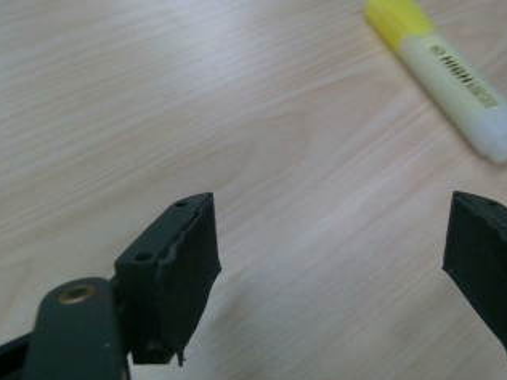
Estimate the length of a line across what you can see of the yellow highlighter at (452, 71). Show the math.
True size ≈ 2.4 cm
Endpoints: (430, 93), (465, 60)
Size in the image = sqrt((465 - 430)^2 + (93 - 60)^2) = 48 px
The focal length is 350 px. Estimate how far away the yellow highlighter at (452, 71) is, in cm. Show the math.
Depth = focal length * true size / size in the image = 350 * 2.4 / 48 = 17.5 cm
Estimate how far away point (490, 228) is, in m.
0.078
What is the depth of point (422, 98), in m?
0.179
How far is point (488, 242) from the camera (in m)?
0.079
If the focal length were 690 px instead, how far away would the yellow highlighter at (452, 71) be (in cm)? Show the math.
Depth = focal length * true size / size in the image = 690 * 2.4 / 48 = 34.5 cm
